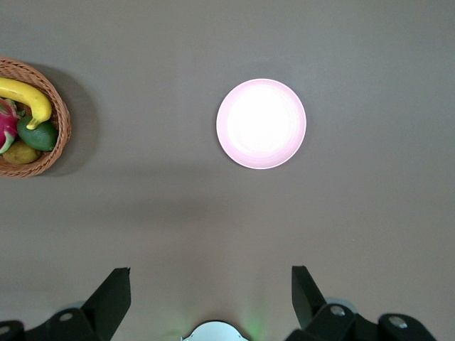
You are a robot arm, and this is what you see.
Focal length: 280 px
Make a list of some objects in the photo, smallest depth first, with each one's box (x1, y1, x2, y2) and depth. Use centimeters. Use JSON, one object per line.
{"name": "yellow banana", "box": [0, 77, 52, 130], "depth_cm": 55.9}
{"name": "pink dragon fruit", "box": [0, 99, 19, 153], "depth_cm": 56.0}
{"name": "green avocado", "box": [16, 116, 58, 151], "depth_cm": 56.7}
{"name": "brown wicker basket", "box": [0, 56, 71, 178], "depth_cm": 58.2}
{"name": "pink plate", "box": [216, 79, 306, 169], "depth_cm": 62.3}

